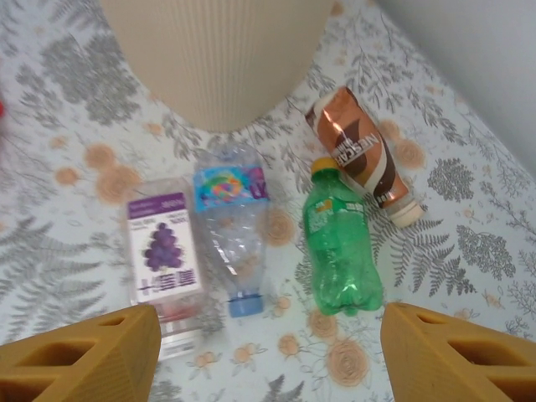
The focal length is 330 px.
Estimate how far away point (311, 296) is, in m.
0.329
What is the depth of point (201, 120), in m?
0.371
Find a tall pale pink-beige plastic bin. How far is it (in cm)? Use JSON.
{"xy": [220, 60], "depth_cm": 28.3}
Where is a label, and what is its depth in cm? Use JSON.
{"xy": [162, 251], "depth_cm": 29.0}
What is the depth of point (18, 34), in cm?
41.4
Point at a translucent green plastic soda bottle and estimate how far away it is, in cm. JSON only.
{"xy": [347, 284], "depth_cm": 28.0}
